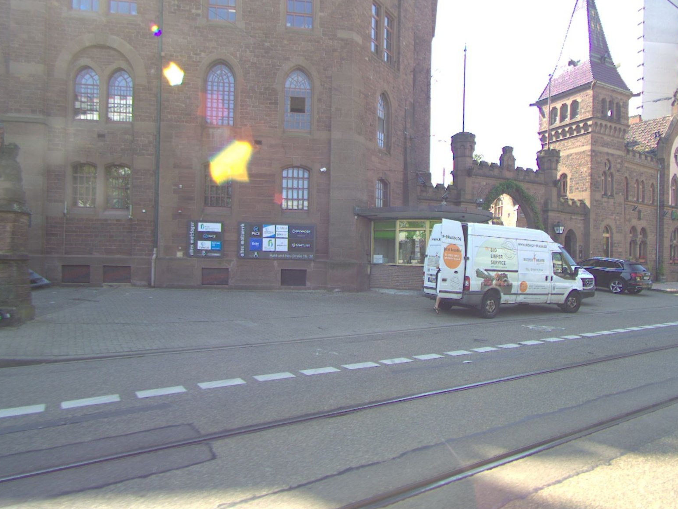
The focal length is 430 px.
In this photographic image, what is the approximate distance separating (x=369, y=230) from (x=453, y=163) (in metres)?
8.37

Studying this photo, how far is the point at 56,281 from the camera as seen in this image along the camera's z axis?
15.4 meters

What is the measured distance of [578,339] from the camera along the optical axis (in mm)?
8617

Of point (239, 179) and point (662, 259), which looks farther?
point (662, 259)

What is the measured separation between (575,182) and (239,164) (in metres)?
22.0

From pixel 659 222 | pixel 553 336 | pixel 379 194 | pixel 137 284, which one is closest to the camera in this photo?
pixel 553 336

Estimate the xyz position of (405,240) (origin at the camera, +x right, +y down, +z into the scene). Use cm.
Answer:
(304, -62, 1990)

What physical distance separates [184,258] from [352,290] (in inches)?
253

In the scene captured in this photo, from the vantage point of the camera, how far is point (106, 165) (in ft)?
53.4

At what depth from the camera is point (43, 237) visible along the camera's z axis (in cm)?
1540

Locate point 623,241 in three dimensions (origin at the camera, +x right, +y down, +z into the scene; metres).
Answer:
(19.50, -0.86, 30.38)

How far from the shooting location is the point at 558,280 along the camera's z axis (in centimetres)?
1389

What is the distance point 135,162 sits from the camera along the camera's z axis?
1589 centimetres

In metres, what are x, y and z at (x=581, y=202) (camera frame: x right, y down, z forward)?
(15.05, -3.08, 27.41)

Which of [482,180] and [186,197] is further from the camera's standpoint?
[482,180]

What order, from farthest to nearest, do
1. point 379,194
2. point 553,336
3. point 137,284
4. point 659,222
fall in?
1. point 659,222
2. point 379,194
3. point 137,284
4. point 553,336

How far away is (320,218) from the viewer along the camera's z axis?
16919 millimetres

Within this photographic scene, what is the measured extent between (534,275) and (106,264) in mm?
14806

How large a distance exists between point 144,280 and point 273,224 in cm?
526

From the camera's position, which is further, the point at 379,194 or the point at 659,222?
the point at 659,222

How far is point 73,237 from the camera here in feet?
51.5

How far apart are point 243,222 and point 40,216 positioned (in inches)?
289

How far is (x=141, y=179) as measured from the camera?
1593cm
